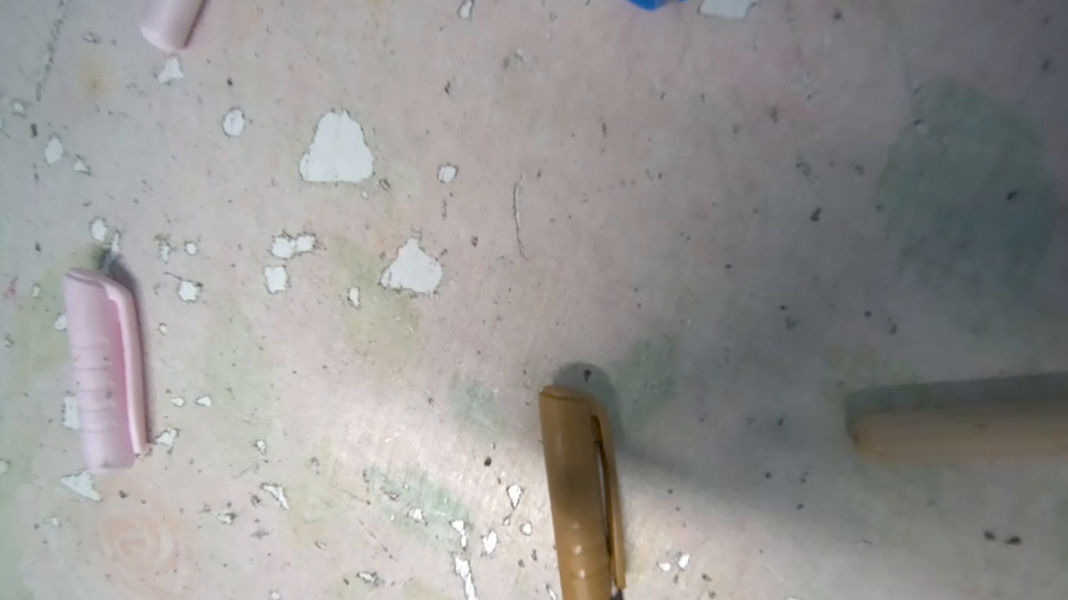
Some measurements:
- If the image were rotated by 180 degrees, would the pink cap seen at (x=105, y=368) lie to the left or right of the tan pen seen at (x=1034, y=427)?
- Right
- Seen by the camera, which item is not farther right, the pink cap seen at (x=105, y=368) or the tan pen seen at (x=1034, y=427)?
- The pink cap
- Rejecting the object shown higher in the frame, which of the brown cap seen at (x=583, y=503) or the pink cap seen at (x=105, y=368) would be chosen?
- The brown cap
